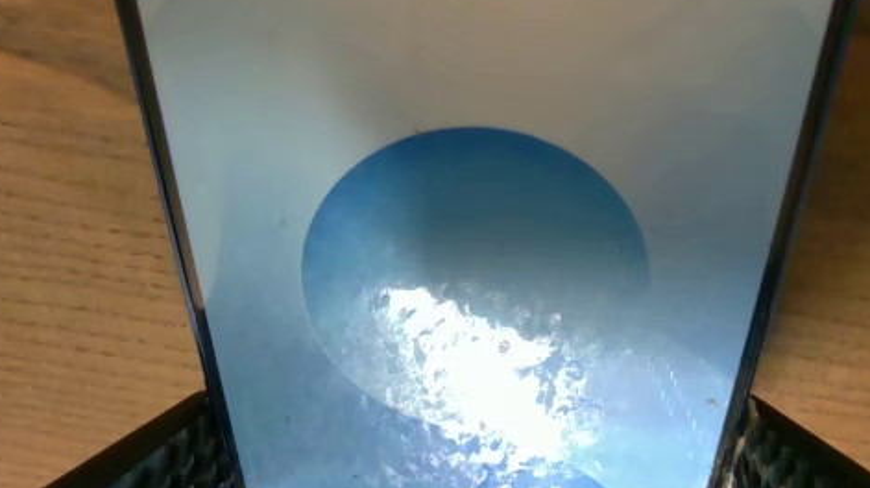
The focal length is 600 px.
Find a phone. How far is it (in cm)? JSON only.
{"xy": [484, 78], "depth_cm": 6.9}
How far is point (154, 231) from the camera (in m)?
0.090
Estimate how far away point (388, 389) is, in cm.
8.4
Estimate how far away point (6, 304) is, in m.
0.100
